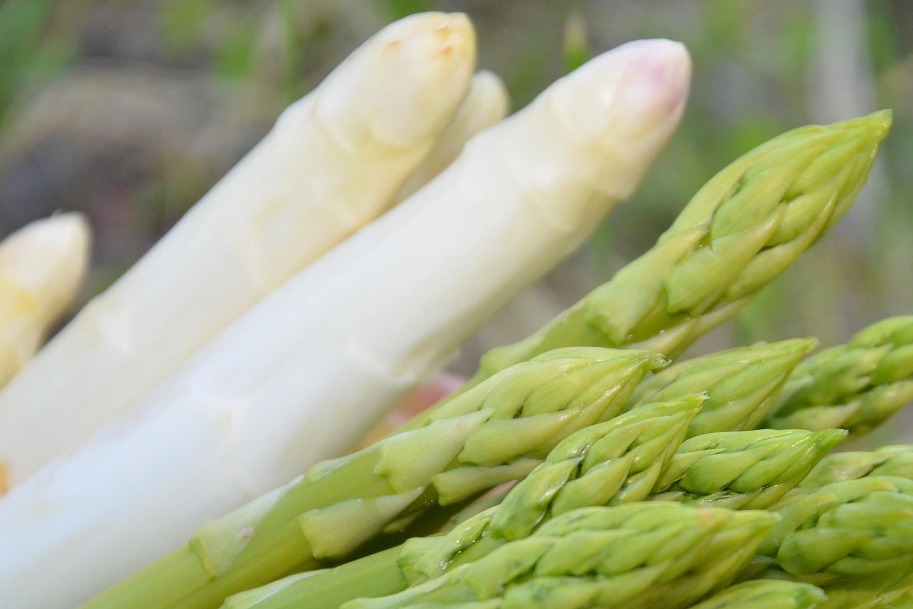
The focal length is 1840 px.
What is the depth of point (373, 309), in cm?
25.5
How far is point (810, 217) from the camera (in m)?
0.26
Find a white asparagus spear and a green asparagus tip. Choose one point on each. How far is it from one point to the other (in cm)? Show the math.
White asparagus spear: at (462, 129), depth ≈ 28.9 cm
Green asparagus tip: at (882, 368), depth ≈ 27.1 cm
Difference in the image plane ≈ 7.5 cm
Depth difference = 28.9 - 27.1 = 1.8 cm
Straight-line distance = √(difference in the image plane² + depth difference²) = √(7.5² + 1.8²) = 7.7 cm
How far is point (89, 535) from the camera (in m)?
0.25
